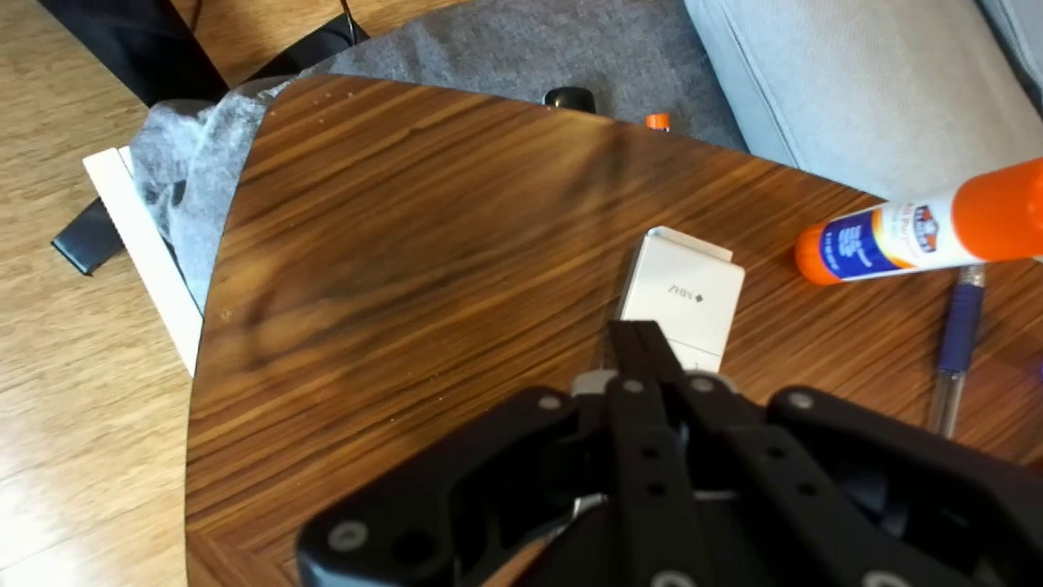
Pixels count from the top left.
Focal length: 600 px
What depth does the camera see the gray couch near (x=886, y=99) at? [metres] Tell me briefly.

Depth: 0.622 m.

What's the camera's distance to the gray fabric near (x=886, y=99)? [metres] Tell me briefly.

It's about 0.622 m away.

